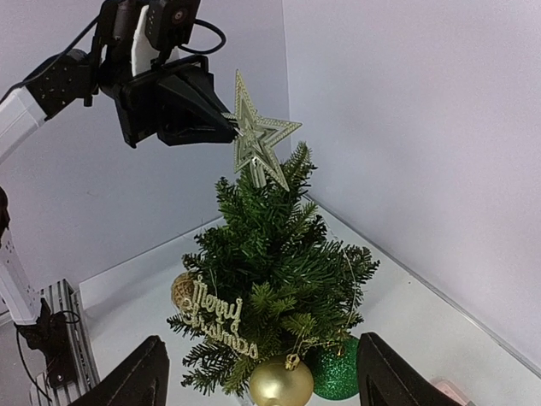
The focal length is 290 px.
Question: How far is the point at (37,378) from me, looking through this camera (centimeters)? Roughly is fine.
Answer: 42 centimeters

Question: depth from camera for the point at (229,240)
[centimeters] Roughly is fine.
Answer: 30 centimeters

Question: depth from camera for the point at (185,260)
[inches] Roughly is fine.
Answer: 13 inches

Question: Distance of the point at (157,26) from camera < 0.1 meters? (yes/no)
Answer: no

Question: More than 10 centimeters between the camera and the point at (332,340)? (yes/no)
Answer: yes

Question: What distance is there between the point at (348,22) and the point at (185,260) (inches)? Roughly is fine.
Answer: 21 inches

